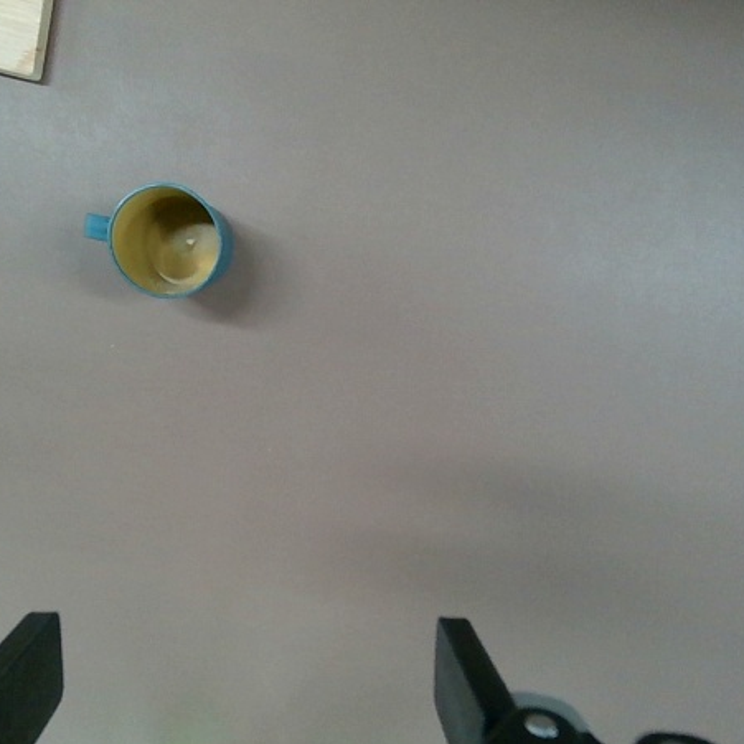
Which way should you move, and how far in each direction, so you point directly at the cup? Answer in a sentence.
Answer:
To aim the arm at the cup, jog it 9.5 cm left and 15.1 cm up.
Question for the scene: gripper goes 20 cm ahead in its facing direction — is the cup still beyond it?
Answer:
yep
